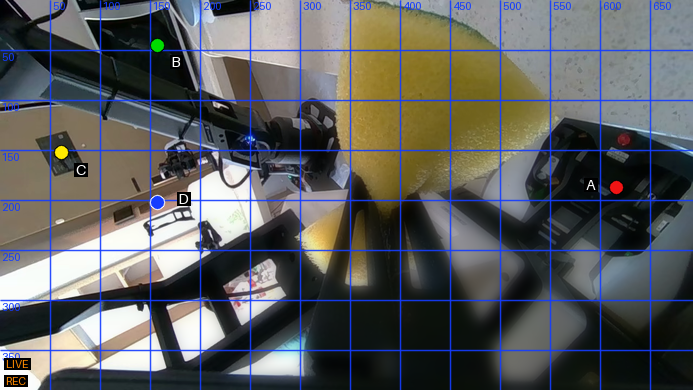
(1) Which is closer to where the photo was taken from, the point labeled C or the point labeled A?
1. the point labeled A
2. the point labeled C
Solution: 1.
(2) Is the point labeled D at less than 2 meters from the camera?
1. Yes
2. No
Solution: 2.
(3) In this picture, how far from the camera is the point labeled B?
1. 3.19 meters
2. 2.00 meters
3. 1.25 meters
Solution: 3.
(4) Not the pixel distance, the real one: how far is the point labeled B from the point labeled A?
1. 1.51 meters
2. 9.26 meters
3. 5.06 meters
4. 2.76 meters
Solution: 1.
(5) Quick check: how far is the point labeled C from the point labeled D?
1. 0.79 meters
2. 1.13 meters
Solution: 1.
